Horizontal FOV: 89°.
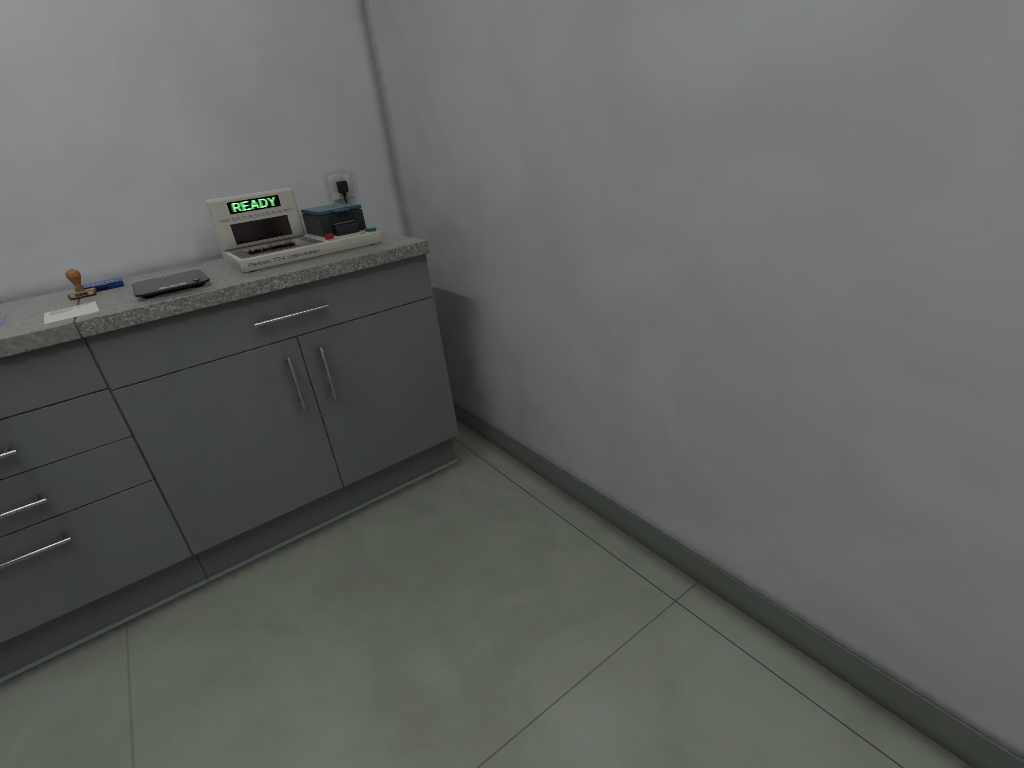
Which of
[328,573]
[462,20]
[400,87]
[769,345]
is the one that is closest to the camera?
[769,345]

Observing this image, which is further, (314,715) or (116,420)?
(116,420)

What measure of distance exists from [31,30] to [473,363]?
1.55 m

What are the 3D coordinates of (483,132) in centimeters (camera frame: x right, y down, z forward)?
(-8.2, -72.2, 149.7)

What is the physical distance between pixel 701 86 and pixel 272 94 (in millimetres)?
1429

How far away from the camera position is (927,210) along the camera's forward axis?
0.74 metres

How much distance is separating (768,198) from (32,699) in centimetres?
203.4

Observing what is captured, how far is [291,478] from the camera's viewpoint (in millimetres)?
1608

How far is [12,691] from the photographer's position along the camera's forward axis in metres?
1.34

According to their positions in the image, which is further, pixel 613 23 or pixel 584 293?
pixel 584 293

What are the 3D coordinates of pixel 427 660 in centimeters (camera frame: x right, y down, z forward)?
(-20.8, 68.0, 128.3)

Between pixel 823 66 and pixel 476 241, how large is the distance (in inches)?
43.81

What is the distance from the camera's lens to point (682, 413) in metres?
1.25

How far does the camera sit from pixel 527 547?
1.59 meters

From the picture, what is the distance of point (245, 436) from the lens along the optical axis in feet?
4.89

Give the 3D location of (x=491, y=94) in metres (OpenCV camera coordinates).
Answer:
(-0.055, -0.783, 1.412)

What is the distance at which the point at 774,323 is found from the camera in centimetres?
98.1

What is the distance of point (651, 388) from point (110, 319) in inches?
50.79

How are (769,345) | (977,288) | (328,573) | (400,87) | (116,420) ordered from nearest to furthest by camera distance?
1. (977,288)
2. (769,345)
3. (116,420)
4. (328,573)
5. (400,87)

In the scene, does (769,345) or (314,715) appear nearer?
(769,345)

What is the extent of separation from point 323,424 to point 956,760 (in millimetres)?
1657

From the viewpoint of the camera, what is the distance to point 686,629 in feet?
4.20

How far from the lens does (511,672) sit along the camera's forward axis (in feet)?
4.03
